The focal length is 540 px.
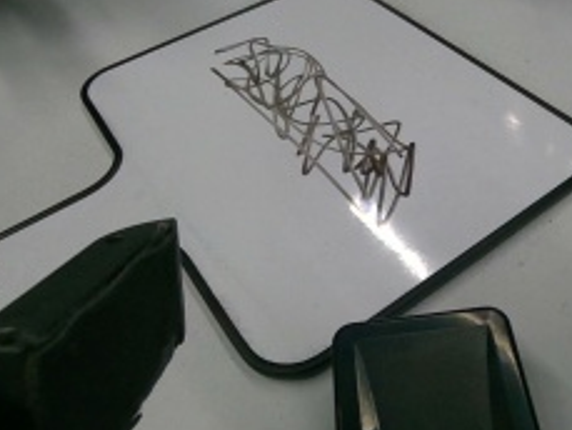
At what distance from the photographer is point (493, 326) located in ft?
0.456

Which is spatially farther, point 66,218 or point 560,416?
point 66,218

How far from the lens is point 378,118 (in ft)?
0.767

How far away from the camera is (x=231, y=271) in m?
0.199

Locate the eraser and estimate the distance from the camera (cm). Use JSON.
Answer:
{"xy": [433, 408], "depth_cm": 12.9}

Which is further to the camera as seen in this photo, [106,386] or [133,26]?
[133,26]

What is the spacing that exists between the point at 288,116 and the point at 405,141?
2.19 inches

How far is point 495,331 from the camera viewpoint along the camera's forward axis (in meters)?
0.138

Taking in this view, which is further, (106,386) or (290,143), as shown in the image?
(290,143)

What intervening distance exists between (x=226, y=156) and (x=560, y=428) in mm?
162

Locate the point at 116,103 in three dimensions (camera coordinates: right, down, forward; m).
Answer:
(-0.080, -0.054, 0.277)

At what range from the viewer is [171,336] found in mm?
86

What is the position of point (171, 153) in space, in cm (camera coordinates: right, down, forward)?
(-4.8, -2.7, 24.6)

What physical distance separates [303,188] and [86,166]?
102 mm

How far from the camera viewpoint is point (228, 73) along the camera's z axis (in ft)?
0.904

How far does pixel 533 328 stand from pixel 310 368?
2.81 inches

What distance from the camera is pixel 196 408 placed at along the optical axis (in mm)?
173

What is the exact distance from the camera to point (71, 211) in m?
0.234
